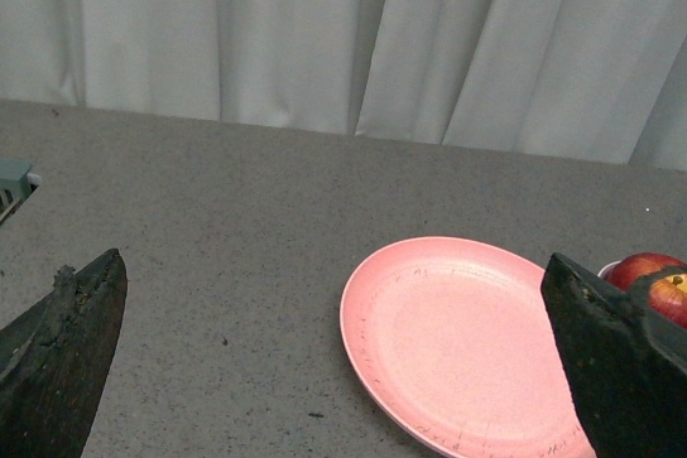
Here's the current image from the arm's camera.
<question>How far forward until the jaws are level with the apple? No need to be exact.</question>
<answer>approximately 22 cm</answer>
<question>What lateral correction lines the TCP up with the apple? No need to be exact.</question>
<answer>right by 30 cm</answer>
